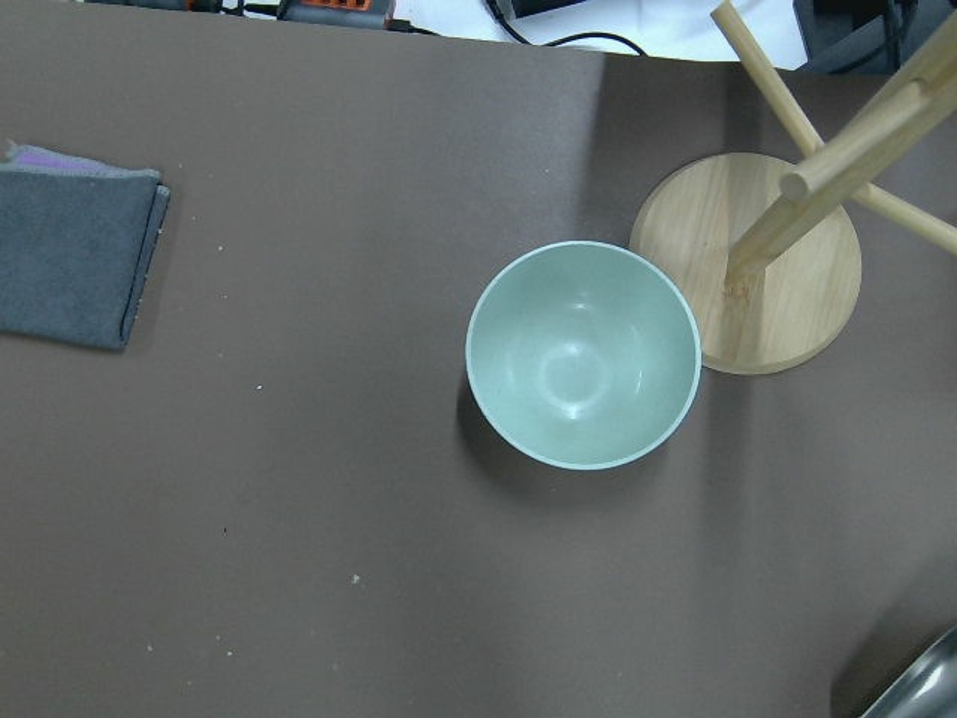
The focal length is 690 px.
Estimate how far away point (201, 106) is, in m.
0.499
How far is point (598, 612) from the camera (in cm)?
42.4
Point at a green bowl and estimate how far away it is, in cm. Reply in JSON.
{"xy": [583, 344], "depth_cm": 44.4}
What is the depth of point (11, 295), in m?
0.464
